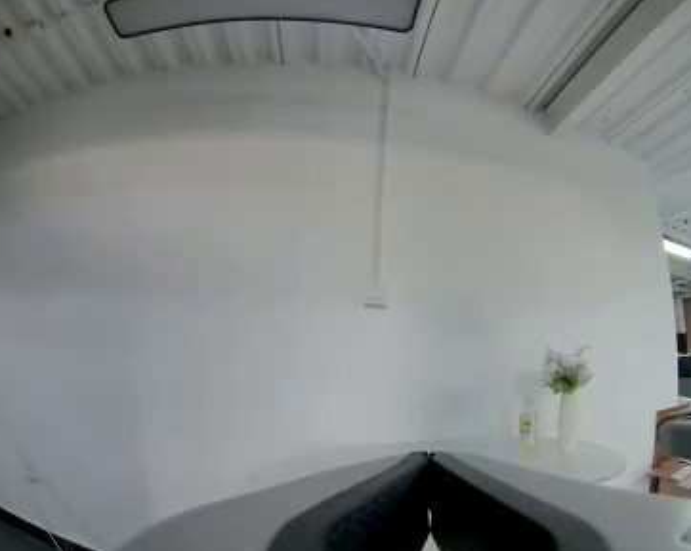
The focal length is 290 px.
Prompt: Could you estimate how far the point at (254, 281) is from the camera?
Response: 115.5 cm

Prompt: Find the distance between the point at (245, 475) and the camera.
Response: 95.9 cm

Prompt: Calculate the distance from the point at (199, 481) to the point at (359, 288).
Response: 99.5 cm

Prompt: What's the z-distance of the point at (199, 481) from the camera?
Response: 95.5 cm

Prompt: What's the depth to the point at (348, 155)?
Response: 130.6 cm

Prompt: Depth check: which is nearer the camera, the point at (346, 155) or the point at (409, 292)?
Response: the point at (409, 292)

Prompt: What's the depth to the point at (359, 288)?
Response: 113.9 cm

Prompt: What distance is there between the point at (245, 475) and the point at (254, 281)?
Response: 74.4 cm

